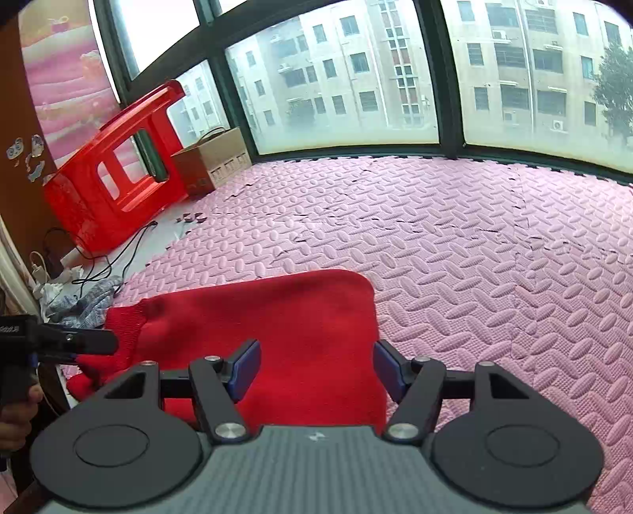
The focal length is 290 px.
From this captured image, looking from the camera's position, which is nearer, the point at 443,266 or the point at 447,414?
the point at 447,414

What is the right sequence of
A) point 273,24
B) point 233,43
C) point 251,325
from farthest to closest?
point 233,43, point 273,24, point 251,325

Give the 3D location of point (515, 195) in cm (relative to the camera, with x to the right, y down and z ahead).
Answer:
(31.7, -12.5, 37.6)

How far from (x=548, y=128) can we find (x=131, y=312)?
2.498 ft

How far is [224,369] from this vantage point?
0.313 feet

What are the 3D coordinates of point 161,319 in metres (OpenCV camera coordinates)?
(-0.131, 0.039, 0.224)

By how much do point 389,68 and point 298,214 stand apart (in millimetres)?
414

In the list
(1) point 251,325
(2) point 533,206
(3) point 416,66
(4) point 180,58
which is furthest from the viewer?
(4) point 180,58

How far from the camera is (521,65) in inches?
14.32

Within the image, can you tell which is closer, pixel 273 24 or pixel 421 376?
pixel 421 376

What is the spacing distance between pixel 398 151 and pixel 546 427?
2.271 feet

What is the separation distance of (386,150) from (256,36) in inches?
19.40

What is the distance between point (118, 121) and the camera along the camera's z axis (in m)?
0.61

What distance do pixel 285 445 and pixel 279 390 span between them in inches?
4.87

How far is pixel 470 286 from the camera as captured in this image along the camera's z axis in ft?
0.86

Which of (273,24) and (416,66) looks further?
(273,24)

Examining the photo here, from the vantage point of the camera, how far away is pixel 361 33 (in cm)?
49.3

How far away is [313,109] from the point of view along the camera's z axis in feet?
2.30

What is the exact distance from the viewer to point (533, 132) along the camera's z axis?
444 millimetres

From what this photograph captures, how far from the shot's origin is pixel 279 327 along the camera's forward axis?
0.693ft

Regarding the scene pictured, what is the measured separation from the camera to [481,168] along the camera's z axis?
473 mm

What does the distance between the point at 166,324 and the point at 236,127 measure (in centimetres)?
75.3

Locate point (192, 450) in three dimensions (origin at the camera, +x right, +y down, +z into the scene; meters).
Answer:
(-0.024, 0.035, 0.047)
